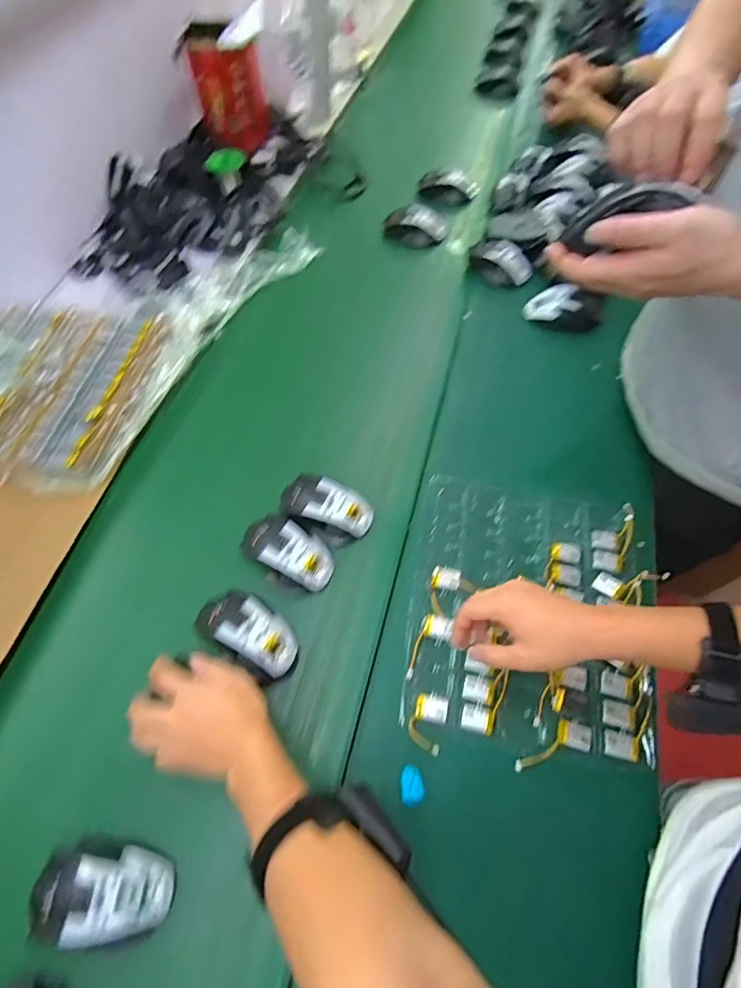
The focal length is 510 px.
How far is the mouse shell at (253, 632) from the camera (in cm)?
54.0
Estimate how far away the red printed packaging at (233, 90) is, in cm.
101.1
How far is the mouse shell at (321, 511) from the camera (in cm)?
63.1
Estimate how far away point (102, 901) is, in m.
0.425
